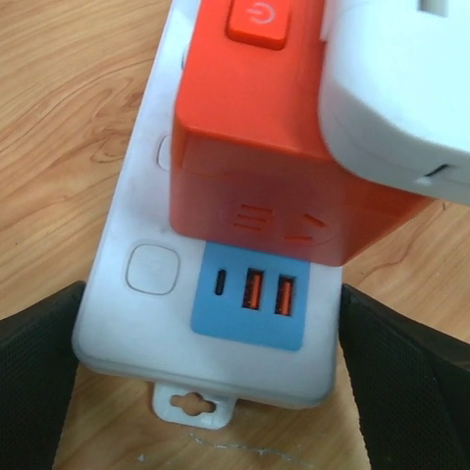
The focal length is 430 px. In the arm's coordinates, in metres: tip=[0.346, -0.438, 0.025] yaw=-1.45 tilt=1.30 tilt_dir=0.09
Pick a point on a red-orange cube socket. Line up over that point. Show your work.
Red-orange cube socket: pixel (267, 197)
Spot straight below the gripper: (213, 291)
Gap right in the image: about 0.007 m
Gap up in the image: about 0.004 m
Image right, in the arm's axes = (cos(yaw), sin(yaw)) = (cos(-1.45), sin(-1.45)) = (0.121, -0.993)
Image up, in the arm's axes = (-sin(yaw), cos(yaw)) = (0.993, 0.121)
Move = gap right * image right + gap up * image up = 0.007 * (0.121, -0.993) + 0.004 * (0.993, 0.121) = (0.005, -0.006) m
Target = tip + move = (0.346, -0.438) + (0.005, -0.006) = (0.351, -0.444) m
Length of the move = sqrt(0.005^2 + (-0.006)^2) = 0.008 m
Lined up already (within 0.02 m)? 0.008 < 0.02, so yes
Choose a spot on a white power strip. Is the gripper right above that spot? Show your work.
White power strip: pixel (212, 347)
Spot straight below the gripper: (213, 291)
Gap right in the image: about -0.002 m
Gap up in the image: about -0.023 m
Image right, in the arm's axes = (cos(yaw), sin(yaw)) = (cos(-1.45), sin(-1.45)) = (0.121, -0.993)
Image up, in the arm's axes = (-sin(yaw), cos(yaw)) = (0.993, 0.121)
Move = gap right * image right + gap up * image up = -0.002 * (0.121, -0.993) + (-0.023) * (0.993, 0.121) = (-0.023, -0.001) m
Target = tip + move = (0.346, -0.438) + (-0.023, -0.001) = (0.323, -0.439) m
Length of the move = sqrt((-0.023)^2 + (-0.001)^2) = 0.023 m
Lined up (within 0.02 m)? 0.023 >= 0.02, so no
